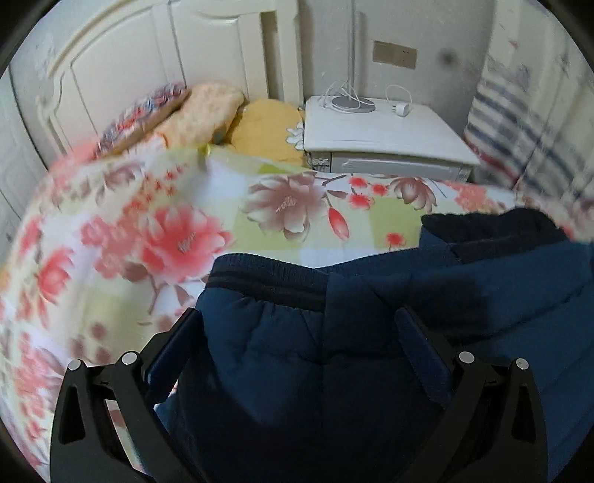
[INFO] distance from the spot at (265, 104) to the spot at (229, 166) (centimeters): 59
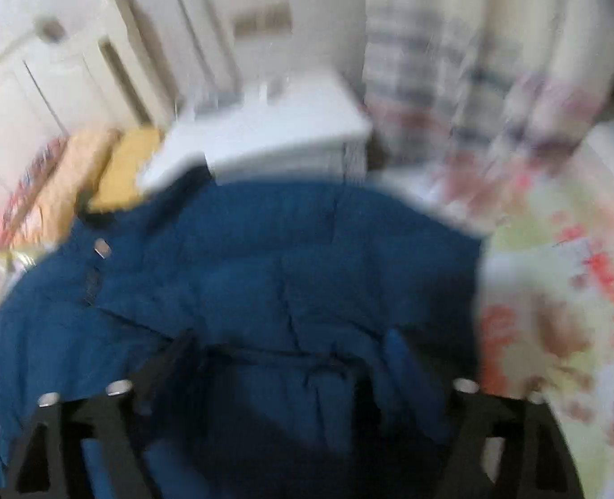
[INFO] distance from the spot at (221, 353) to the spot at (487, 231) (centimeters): 20
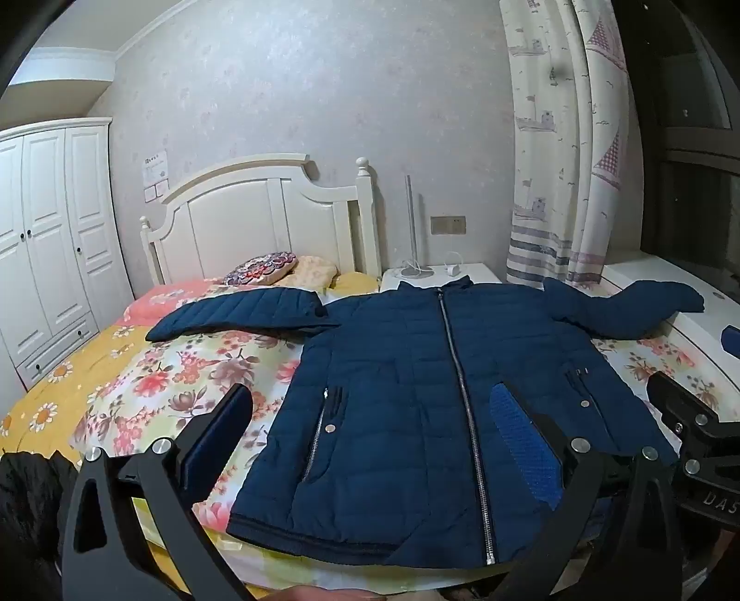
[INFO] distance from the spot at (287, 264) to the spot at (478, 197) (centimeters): 95
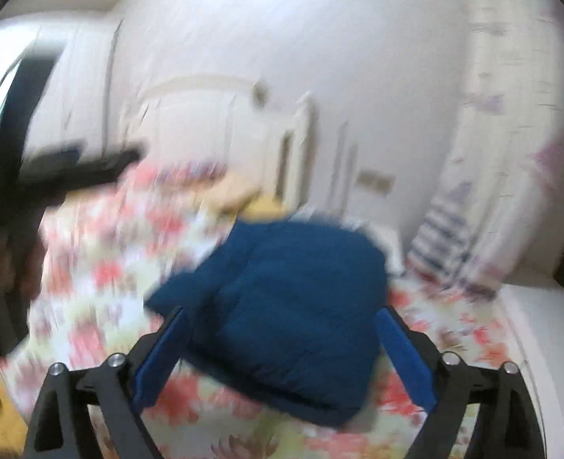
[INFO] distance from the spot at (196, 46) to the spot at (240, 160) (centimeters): 91
